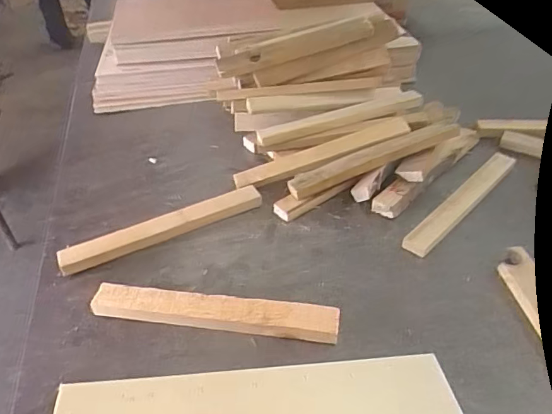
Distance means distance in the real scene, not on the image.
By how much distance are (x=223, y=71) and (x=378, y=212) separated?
1.244 ft

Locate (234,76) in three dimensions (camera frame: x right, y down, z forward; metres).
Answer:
(-0.075, -0.236, 0.867)

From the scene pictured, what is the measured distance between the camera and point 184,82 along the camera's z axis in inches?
40.30

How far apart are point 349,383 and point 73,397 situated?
0.251 meters

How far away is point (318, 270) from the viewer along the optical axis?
0.622m

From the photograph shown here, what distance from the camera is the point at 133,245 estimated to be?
0.656 metres

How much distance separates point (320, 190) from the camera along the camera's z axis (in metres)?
0.715

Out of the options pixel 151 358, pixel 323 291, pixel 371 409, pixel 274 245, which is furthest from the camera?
pixel 274 245

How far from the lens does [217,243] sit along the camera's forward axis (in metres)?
0.662

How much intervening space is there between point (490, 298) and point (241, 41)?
64.9 cm

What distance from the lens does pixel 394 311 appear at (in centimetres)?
56.6

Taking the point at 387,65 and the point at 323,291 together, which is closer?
the point at 323,291

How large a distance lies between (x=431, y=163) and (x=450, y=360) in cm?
34.9

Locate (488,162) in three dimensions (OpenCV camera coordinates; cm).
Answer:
(34.7, -7.3, 78.1)

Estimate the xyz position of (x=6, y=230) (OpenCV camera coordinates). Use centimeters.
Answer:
(-103.7, 9.1, 184.4)

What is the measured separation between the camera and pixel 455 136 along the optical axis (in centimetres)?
79.1

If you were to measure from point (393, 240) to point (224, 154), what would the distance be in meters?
0.340

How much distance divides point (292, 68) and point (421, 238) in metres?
0.411

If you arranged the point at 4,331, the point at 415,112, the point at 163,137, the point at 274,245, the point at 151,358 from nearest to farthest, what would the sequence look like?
the point at 151,358 < the point at 274,245 < the point at 415,112 < the point at 163,137 < the point at 4,331

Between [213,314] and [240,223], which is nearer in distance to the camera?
[213,314]

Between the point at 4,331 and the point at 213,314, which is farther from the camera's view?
the point at 4,331

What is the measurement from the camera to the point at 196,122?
0.944m

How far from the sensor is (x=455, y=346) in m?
0.529
